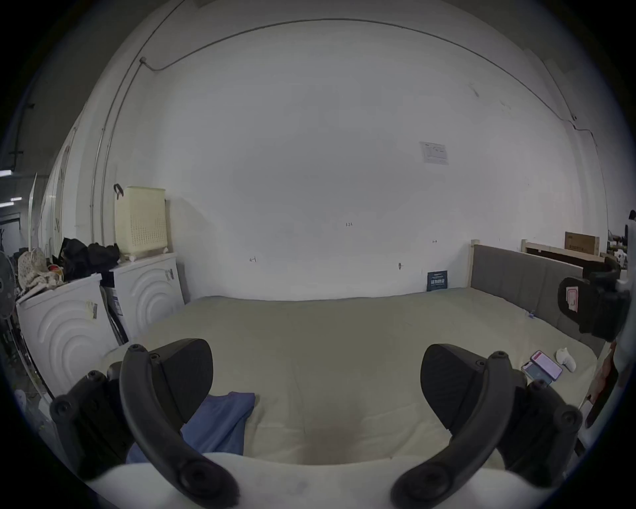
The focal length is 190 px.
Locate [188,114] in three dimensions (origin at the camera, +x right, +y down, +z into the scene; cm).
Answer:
(-108.9, -117.7, 102.4)

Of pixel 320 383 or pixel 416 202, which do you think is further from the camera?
pixel 416 202

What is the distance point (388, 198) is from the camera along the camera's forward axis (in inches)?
43.96

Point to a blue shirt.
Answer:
(220, 423)

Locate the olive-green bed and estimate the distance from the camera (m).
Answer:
(326,326), 0.825 m

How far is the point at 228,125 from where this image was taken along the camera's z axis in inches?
41.55

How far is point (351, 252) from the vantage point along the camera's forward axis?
1174mm

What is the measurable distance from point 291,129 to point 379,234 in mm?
902

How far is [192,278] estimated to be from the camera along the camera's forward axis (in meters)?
1.251

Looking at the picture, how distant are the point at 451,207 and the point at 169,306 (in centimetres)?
208.3

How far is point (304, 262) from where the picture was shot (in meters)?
1.193

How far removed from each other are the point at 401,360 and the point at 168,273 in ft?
4.636

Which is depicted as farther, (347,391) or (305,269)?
(305,269)

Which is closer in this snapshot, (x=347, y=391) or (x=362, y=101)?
(x=347, y=391)

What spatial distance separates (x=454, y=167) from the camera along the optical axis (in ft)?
3.467

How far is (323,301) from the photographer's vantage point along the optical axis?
1.135m

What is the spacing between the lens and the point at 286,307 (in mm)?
1053

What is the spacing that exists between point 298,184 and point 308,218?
22.5 centimetres

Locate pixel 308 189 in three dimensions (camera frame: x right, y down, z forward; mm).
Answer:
(-64, -414, 1125)

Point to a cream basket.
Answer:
(140, 222)
